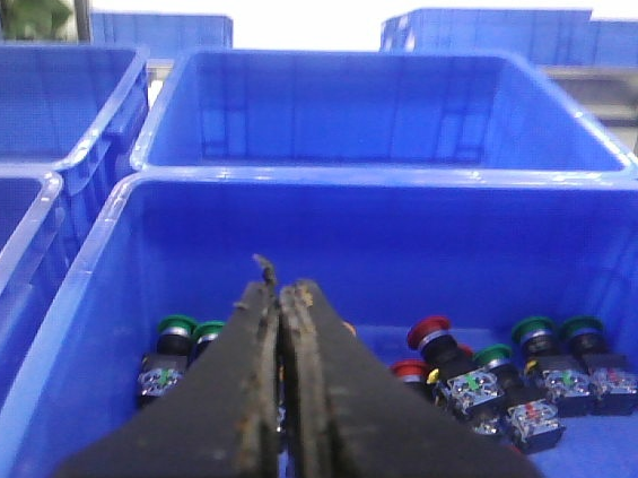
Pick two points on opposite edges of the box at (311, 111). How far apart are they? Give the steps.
Real size ≈ 42.8 cm
Endpoints: (153, 107), (595, 120)
Apparent size = √((595 - 153)² + (120 - 107)²) = 442 px
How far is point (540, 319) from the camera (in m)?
0.478
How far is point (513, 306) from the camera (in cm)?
49.6
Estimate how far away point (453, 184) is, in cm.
43.1
